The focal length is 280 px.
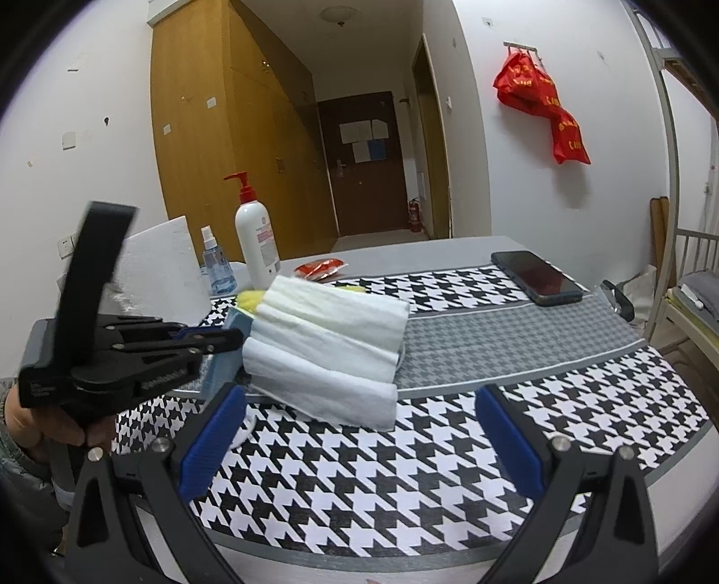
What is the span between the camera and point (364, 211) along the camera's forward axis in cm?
377.6

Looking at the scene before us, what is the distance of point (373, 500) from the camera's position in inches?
5.02

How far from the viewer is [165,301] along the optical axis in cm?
29.4

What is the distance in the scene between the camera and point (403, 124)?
313.1cm

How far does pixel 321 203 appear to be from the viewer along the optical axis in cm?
312.2

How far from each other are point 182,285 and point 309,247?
2.301 meters

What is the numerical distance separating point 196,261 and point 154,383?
1.011 ft

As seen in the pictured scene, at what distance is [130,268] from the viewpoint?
23.3 centimetres

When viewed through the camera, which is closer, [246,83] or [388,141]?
[246,83]

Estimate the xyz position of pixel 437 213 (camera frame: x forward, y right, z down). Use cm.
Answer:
(266.7, 79.6, -95.5)

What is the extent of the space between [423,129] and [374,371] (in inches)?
110.90

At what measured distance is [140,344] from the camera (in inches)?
5.09

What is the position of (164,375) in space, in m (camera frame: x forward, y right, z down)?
(0.123, -0.111, 0.039)

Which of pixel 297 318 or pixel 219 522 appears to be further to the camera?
pixel 297 318

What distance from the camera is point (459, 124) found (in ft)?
4.276

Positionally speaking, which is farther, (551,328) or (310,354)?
(551,328)
